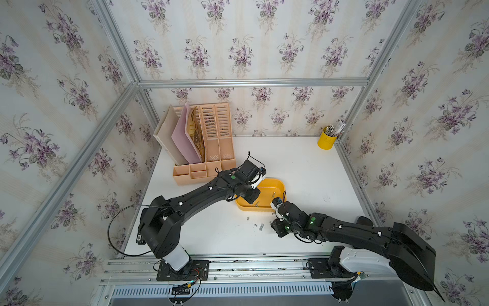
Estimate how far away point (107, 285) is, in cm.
71.4
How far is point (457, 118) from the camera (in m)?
0.62
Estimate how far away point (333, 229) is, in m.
0.55
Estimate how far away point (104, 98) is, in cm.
76.4
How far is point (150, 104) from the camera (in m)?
1.06
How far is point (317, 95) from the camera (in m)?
1.07
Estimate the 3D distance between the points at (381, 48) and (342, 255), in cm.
91.7
